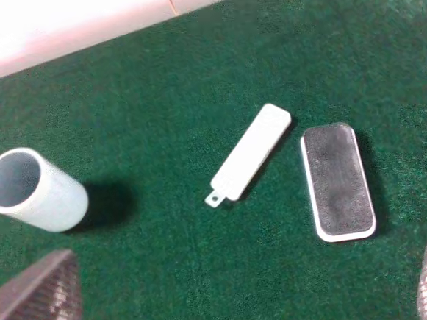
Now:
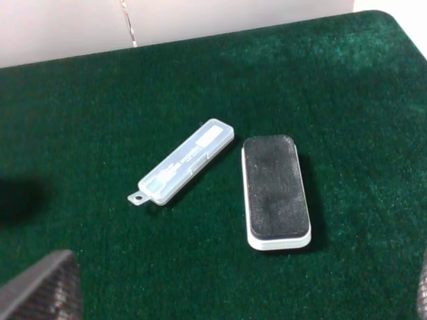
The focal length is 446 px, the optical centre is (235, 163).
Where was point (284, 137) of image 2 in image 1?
[341, 126]
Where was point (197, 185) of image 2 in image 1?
[263, 175]
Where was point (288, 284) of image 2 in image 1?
[357, 269]
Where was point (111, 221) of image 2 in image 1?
[194, 218]
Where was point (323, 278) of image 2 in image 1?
[388, 261]
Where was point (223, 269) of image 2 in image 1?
[299, 258]
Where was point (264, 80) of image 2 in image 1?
[314, 44]
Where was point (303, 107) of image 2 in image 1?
[357, 73]
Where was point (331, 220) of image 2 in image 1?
[392, 202]
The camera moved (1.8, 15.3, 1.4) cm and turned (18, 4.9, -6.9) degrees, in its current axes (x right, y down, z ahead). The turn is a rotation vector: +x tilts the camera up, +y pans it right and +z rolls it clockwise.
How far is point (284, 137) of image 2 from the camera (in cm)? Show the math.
Match in image 1: (341, 126)
Lens distortion: small
Corrected for the turn = (341, 126) rotated by (-18, -4.9, 6.9) degrees = (299, 278)
Shift in y = 278 - 137 = 141 px
Pixels from centre = 278 - 163 = 115 px
Depth = (focal length * move down - pixels from centre * move ahead) / shift = (446 * 15.3 - 115 * 1.4) / 141 = (6823.8 - 161) / 141 = 6662.8 / 141 = 47.3 cm
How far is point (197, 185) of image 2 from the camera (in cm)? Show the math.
Match in image 1: (263, 175)
Lens distortion: small
Corrected for the turn = (263, 175) rotated by (-18, -4.9, 6.9) degrees = (215, 322)
Shift in y = 322 - 185 = 137 px
Pixels from centre = 322 - 163 = 159 px
Depth = (focal length * move down - pixels from centre * move ahead) / shift = (446 * 15.3 - 159 * 1.4) / 137 = (6823.8 - 222.6) / 137 = 6601.2 / 137 = 48.2 cm
